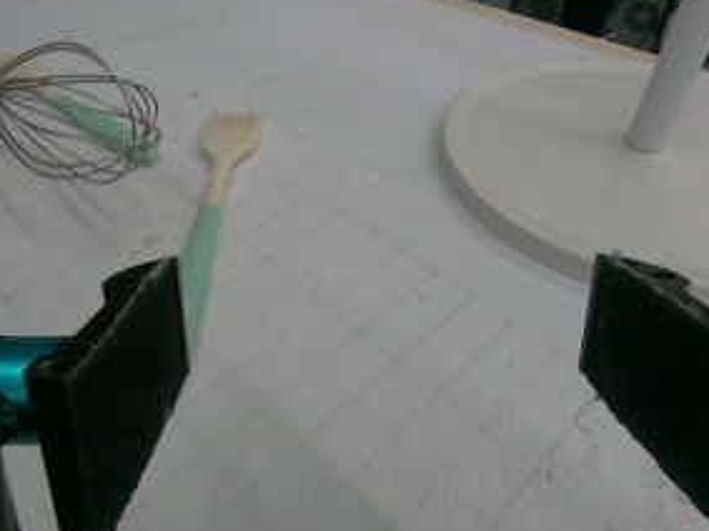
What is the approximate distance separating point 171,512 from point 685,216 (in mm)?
240

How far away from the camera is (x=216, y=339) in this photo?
0.688 ft

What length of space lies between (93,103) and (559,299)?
1.001 ft

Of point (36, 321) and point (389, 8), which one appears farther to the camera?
point (389, 8)

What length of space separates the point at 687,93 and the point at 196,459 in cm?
27.0

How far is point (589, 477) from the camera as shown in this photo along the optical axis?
0.173m

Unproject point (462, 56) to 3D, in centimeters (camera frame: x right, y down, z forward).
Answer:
(7.7, -15.1, 39.6)

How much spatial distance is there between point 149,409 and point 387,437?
0.113m

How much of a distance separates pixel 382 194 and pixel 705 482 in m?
0.214

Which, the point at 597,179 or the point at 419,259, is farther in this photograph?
the point at 597,179

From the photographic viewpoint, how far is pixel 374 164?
297mm

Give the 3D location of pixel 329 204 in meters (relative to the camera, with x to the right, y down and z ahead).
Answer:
(-0.013, -0.031, 0.271)

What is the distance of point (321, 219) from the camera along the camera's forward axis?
0.263 meters

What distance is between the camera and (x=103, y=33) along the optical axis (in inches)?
16.91

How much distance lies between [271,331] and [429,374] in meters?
0.063

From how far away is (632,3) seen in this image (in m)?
1.472

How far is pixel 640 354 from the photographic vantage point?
3.48 inches

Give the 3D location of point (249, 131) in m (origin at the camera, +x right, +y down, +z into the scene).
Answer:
(-0.060, -0.076, 0.305)

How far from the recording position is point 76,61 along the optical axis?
0.394 m

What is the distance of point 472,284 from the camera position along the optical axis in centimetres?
23.3

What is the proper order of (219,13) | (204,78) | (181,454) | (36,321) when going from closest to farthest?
(181,454)
(36,321)
(204,78)
(219,13)

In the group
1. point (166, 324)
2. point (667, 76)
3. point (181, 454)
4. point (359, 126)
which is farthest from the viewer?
point (359, 126)
